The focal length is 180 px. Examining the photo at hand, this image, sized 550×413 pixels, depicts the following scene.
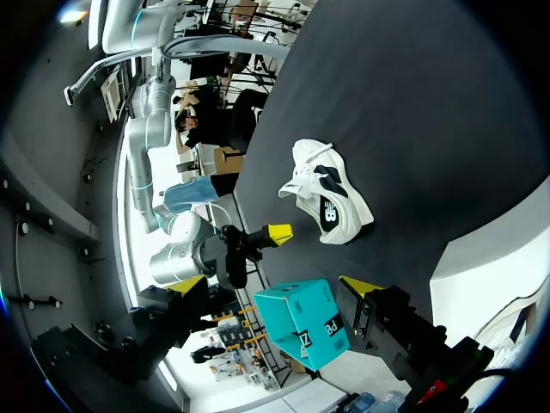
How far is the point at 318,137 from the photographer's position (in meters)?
0.445

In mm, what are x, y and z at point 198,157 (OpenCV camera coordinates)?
(-1474, -1046, 3279)

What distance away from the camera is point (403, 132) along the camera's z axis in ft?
0.797

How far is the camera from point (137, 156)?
1.653 feet

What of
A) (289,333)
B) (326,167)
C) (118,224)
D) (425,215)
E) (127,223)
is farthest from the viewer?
(127,223)

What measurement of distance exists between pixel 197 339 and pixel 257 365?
1.155 meters

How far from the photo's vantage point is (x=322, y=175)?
38.1 cm

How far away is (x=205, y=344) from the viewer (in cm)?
245.3

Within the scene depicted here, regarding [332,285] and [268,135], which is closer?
[332,285]

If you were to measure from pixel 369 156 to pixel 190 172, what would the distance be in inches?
145.64

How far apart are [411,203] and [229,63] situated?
1.389 m

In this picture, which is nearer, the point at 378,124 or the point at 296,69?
the point at 378,124

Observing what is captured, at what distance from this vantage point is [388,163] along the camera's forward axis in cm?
29.2

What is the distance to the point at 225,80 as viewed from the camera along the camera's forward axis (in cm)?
109.1

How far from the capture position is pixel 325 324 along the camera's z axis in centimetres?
46.5

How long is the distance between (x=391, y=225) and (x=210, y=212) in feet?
9.985

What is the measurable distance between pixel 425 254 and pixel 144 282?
3610 millimetres

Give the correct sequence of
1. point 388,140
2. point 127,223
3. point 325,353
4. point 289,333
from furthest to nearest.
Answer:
point 127,223, point 289,333, point 325,353, point 388,140

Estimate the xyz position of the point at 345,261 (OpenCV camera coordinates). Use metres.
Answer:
(0.193, 0.136, 0.450)

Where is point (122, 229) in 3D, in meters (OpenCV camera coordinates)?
(-2.649, 0.325, 2.361)

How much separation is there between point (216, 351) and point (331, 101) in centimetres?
285.1

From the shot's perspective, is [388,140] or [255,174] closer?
[388,140]

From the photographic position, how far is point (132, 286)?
2092 millimetres
